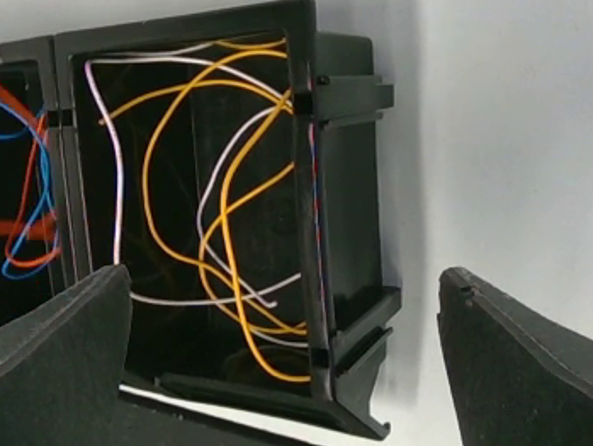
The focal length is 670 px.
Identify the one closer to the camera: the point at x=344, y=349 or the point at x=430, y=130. the point at x=344, y=349
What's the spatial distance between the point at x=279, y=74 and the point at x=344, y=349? approx. 133 mm
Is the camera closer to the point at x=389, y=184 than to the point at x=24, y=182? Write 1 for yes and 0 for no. 1
